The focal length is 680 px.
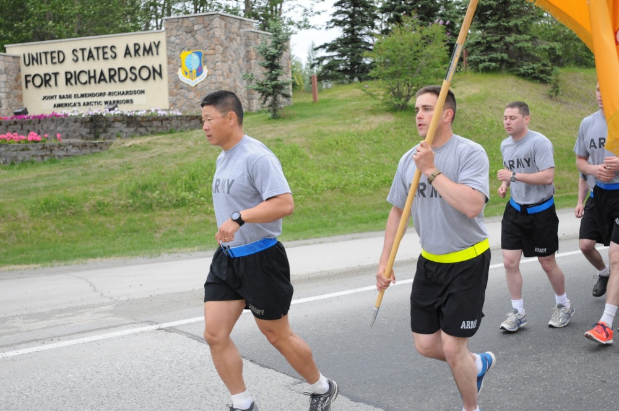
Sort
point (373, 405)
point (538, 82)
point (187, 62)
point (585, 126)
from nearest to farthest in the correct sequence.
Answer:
point (373, 405) → point (585, 126) → point (187, 62) → point (538, 82)

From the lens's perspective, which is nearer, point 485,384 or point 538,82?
point 485,384

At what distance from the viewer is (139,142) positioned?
19344 mm

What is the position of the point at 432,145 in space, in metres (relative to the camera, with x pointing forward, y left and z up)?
(4.15, -0.76, 0.37)

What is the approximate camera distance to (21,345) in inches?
247

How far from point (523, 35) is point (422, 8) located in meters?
6.83

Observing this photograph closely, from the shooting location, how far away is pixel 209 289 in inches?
170

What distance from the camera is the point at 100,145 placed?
18984mm

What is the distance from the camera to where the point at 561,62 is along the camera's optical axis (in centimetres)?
3347

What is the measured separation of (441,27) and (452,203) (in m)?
18.5

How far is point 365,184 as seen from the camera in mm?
16141

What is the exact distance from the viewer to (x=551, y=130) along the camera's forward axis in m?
22.7

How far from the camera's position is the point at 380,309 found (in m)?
7.23

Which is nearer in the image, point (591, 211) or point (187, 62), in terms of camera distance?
point (591, 211)

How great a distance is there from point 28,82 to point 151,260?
17.3 meters

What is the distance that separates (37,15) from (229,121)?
3683 centimetres

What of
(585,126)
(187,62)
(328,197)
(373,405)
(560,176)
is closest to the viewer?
(373,405)

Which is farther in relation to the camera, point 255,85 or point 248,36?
point 248,36

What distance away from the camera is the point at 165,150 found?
18.1 metres

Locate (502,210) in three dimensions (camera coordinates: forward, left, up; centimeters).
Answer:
(1466, -419, -10)

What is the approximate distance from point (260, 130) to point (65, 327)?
12839mm

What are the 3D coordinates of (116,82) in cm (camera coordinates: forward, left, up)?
(2362, 674, 431)

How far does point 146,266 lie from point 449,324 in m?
6.79
